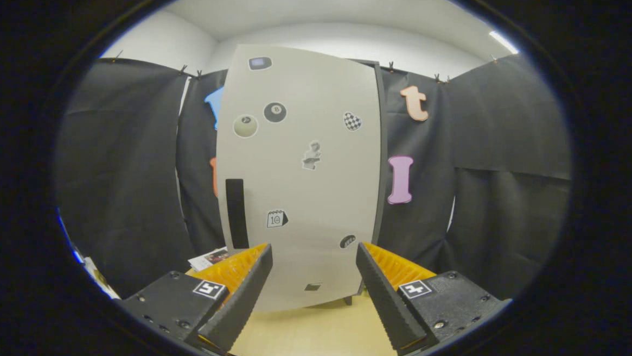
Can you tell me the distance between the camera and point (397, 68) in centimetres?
89.8

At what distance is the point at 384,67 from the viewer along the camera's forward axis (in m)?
0.894

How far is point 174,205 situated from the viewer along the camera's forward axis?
0.869 metres

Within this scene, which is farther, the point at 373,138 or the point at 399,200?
the point at 399,200

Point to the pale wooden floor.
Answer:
(312, 332)

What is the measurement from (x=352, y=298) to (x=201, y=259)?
684 mm

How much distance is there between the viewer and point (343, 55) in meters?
0.921

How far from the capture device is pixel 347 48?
0.916 metres

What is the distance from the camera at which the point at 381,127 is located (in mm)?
383

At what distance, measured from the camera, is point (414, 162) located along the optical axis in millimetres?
943

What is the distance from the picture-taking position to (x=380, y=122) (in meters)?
0.380

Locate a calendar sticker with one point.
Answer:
(276,218)

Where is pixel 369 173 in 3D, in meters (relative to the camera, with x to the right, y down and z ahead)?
(0.118, -0.012, 0.377)

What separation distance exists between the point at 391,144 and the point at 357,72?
69.6cm

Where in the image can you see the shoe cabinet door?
[306, 197]

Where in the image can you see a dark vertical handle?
(236,213)

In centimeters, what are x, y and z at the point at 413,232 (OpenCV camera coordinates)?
(64.5, 41.1, 97.4)

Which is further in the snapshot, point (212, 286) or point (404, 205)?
point (404, 205)

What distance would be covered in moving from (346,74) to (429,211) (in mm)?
1060

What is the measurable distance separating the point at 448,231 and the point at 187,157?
76.11 inches

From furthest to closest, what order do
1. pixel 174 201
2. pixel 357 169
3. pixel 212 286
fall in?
pixel 174 201 > pixel 357 169 > pixel 212 286
